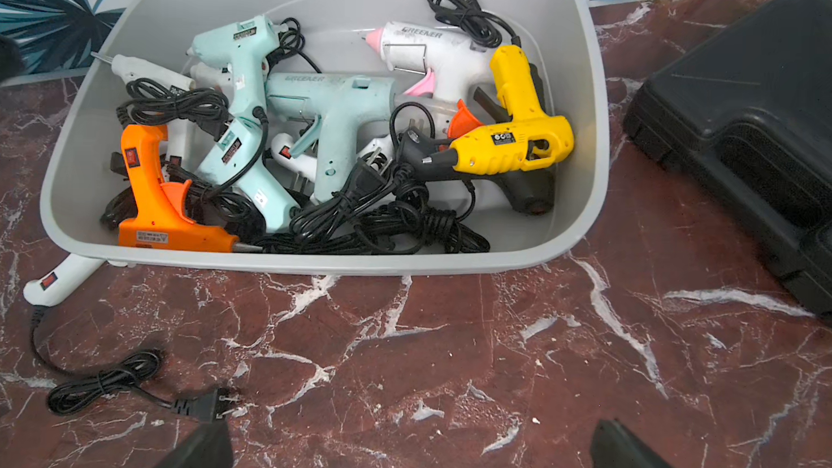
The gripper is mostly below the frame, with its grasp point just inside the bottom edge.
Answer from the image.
1. Side offset from my fingertips to the black case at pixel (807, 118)?
right by 12.0 inches
2. Need the left-right offset of the orange glue gun wrt the fingertips.
left by 8.5 inches
3. How far is the black case displaced vertically from the end effector's aim, in the end effector frame?
up by 1.0 inches
4. Quick one: lateral offset from the jaws to the plug at pixel (208, 407)?
left by 6.5 inches
5. remaining end effector advance to the plug at pixel (208, 407)?
6.0 inches
